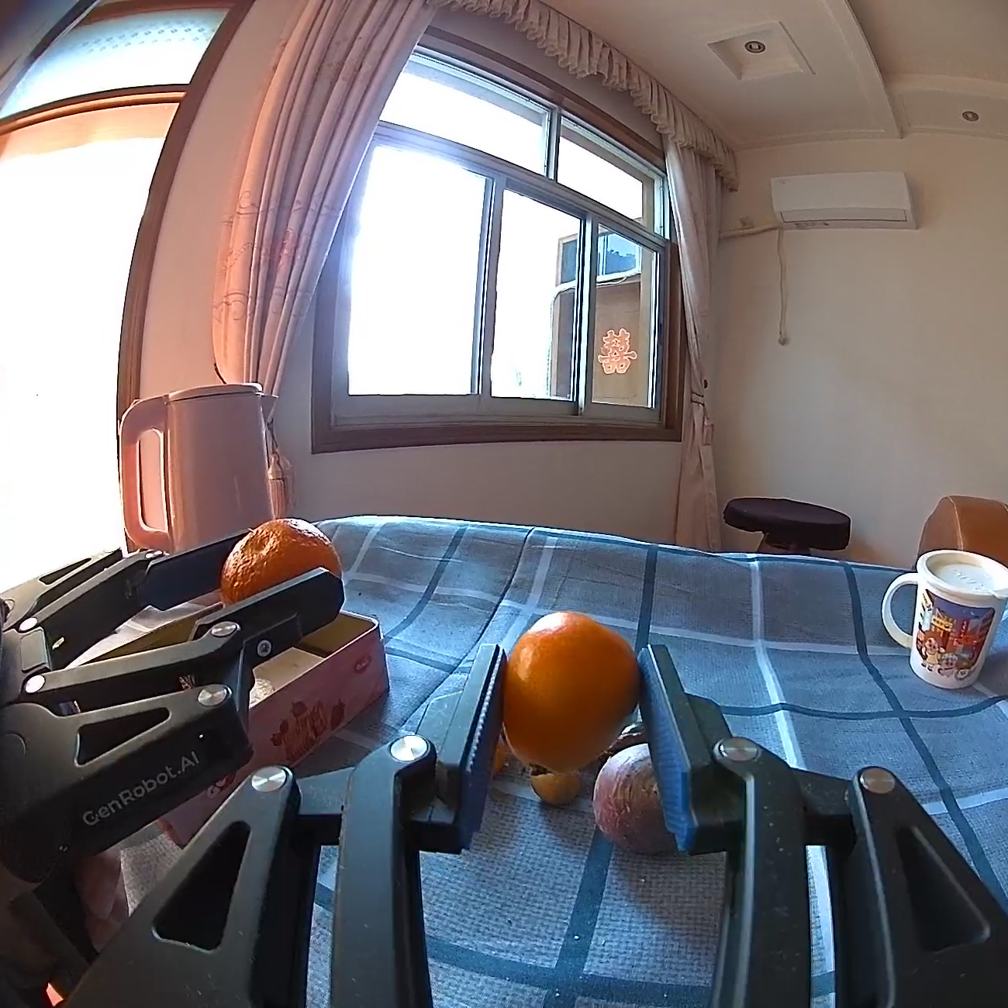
<question>Which way, right or left in the image, would the pink kettle be shoved if the smooth round orange @ (573, 677) were pushed straight into it?
a. left b. right</question>
<answer>a.</answer>
<question>Would it be false to say the smooth round orange @ (573, 677) is to the left of the pink kettle from the camera's view?
a. yes b. no</question>
<answer>a.</answer>
<question>After exchanging the positions of the purple fruit @ (625, 788) and the smooth round orange @ (573, 677), would the camera see the smooth round orange @ (573, 677) as the more distant of the two?
a. yes b. no</question>
<answer>a.</answer>
<question>To get the smooth round orange @ (573, 677) sharp after focusing on the pink kettle, would the focus have to move closer in?
a. yes b. no</question>
<answer>a.</answer>
